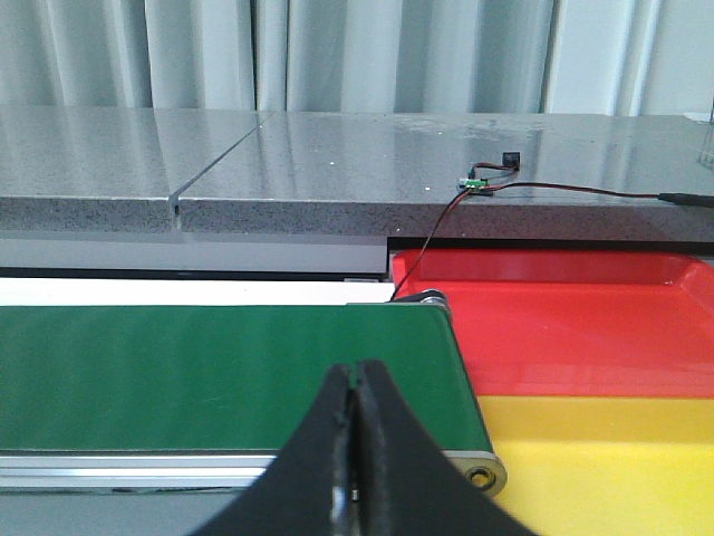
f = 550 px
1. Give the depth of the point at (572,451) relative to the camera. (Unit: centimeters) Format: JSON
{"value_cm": 36.6}
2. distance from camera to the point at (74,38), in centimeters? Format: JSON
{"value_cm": 120.2}
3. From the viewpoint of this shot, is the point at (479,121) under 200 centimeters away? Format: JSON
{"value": true}
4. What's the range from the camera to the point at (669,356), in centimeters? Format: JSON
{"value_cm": 46.9}
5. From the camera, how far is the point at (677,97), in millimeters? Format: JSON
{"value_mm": 1158}
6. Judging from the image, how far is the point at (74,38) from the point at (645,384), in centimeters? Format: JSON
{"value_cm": 126.9}
